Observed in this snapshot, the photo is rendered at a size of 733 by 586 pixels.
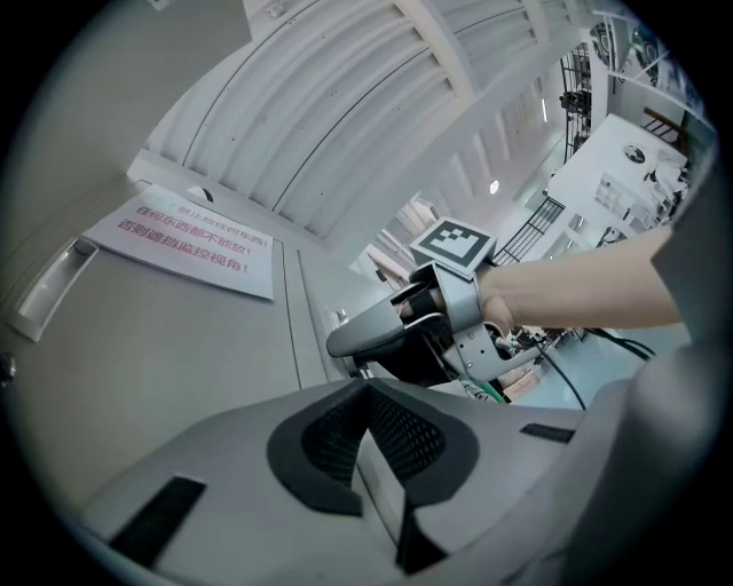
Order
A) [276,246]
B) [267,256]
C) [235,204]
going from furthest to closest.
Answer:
[235,204]
[276,246]
[267,256]

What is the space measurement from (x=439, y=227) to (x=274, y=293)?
7.78 inches

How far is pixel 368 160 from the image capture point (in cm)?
113.0

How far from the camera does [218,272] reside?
146mm

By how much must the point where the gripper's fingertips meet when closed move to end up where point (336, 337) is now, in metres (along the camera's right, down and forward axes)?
(-0.036, -0.009, 0.049)

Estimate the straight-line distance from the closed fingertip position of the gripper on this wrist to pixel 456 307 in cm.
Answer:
7.4

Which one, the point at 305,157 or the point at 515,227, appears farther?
the point at 515,227

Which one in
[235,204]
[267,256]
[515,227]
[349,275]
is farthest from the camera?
[515,227]

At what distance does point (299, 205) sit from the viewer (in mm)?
1192

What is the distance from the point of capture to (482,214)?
5439mm

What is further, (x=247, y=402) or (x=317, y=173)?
(x=317, y=173)

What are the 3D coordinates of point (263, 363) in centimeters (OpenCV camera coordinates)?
(-8.4, 6.1, 12.5)

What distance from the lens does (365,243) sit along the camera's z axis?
137.4 centimetres

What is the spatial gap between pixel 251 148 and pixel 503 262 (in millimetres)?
7009

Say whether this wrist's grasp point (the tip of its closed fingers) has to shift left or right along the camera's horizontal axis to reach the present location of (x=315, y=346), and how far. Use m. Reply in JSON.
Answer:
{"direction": "left", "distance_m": 0.062}

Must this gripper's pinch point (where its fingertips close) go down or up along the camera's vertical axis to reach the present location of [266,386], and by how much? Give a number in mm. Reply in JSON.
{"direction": "down", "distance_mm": 21}

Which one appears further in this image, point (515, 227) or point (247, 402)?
point (515, 227)

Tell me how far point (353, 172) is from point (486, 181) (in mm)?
5985

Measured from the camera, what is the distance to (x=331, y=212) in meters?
1.328

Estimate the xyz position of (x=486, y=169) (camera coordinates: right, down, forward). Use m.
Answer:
(3.857, -3.840, 4.198)

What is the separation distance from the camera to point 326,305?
25.1cm

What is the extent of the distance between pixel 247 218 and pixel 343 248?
2.329 ft

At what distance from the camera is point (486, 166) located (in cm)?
409.9

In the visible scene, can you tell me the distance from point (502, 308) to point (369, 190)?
1.360 m

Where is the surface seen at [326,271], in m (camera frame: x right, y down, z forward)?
(-0.074, -0.035, 0.329)

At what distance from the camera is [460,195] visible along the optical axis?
4622 mm

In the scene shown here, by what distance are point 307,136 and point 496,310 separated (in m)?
1.352
